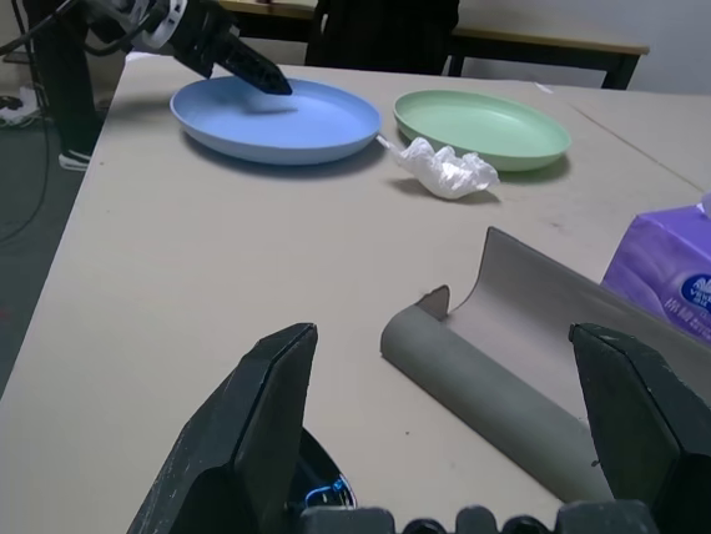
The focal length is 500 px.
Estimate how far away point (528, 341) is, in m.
0.292
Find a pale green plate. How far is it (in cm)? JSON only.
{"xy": [512, 136], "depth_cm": 56.1}
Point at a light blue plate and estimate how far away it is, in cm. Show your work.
Location: (317, 125)
Edge pixels: (178, 118), (380, 125)
Apparent size = √((380 - 178)² + (125 - 118)²) = 202 px
Actual size ≈ 18.6 cm
Depth = focal length · actual size / apparent size = 500 · 18.6 / 202 = 46.0 cm
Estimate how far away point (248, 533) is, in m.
0.085
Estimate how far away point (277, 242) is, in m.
0.334
